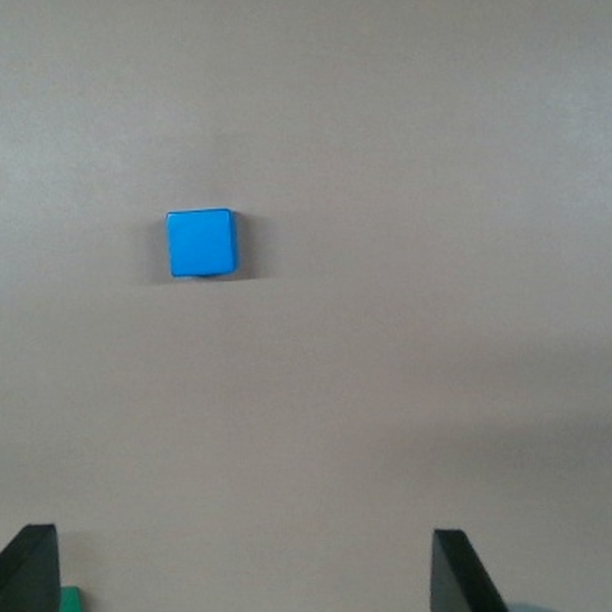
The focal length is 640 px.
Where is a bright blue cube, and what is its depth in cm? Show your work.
Position in the image: (203, 241)
Edges: (168, 245), (235, 240)
Apparent size = sqrt((235 - 168)^2 + (245 - 240)^2) = 67 px
Physical size: about 5.1 cm
Distance from the camera = focal length * physical size / apparent size = 640 * 5.1 / 67 = 48.7 cm
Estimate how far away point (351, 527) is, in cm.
56.8
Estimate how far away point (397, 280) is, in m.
0.54
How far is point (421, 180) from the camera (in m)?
0.53
